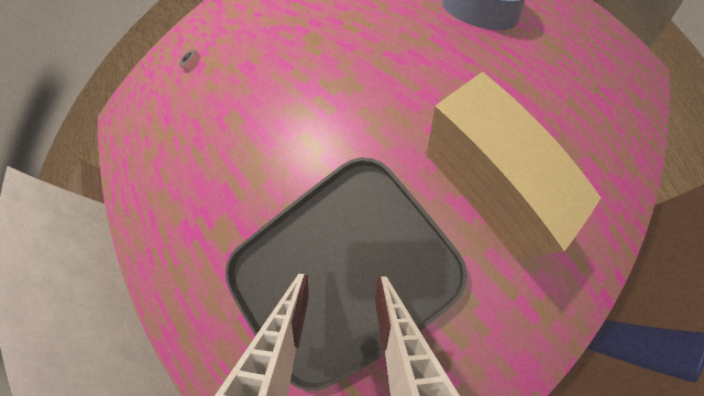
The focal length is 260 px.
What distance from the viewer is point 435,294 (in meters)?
0.18

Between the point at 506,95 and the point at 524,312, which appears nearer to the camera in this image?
the point at 506,95

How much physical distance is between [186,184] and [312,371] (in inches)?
9.41

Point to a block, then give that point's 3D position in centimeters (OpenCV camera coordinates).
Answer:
[509, 169], at (8.9, -1.6, 12.6)

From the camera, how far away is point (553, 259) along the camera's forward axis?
16.9cm

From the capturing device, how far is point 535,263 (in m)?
0.17

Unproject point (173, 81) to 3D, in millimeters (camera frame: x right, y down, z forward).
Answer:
(-297, -193, 327)

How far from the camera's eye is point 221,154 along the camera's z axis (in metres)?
0.26

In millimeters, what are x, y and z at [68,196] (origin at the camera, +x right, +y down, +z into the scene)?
(-803, -5, 412)

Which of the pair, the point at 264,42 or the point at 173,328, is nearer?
the point at 173,328

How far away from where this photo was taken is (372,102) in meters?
0.24

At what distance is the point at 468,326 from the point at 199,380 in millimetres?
271

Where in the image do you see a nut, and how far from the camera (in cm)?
[190,62], 31.2 cm

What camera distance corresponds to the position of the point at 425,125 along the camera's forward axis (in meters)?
0.22

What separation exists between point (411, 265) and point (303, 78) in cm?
22.3

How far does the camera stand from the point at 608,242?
0.16 metres

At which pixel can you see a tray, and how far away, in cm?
(345, 266), 19.9 cm

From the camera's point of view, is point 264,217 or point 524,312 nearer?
point 524,312

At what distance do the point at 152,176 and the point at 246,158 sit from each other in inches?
6.50

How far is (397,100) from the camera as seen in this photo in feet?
0.77
